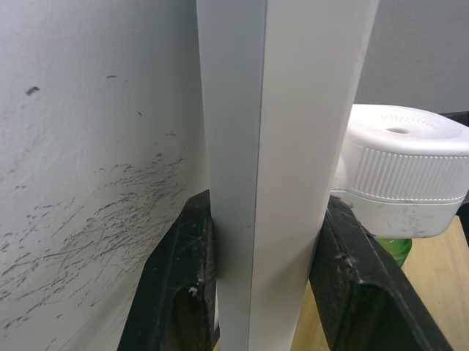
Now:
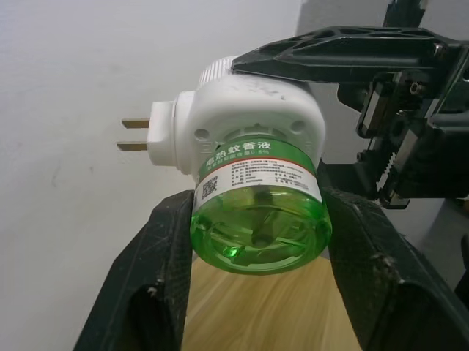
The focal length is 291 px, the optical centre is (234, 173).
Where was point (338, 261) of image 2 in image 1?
on the gripper
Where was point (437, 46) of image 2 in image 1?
out of view
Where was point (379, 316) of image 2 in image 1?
on the gripper
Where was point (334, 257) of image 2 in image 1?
on the gripper
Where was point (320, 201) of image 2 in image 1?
on the gripper
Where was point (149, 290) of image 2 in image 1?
on the gripper
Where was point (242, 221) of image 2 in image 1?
out of view
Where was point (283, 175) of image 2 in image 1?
out of view
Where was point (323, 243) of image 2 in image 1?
on the gripper
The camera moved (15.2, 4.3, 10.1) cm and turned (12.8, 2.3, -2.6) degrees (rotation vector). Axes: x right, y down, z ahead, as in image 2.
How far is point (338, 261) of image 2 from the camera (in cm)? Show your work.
Same point in image 1: it moves with the camera, so can't triangulate
Depth ≈ 8.1 cm
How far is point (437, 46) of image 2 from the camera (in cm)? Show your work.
Same point in image 1: out of view, so can't triangulate
Depth ≈ 9.1 cm
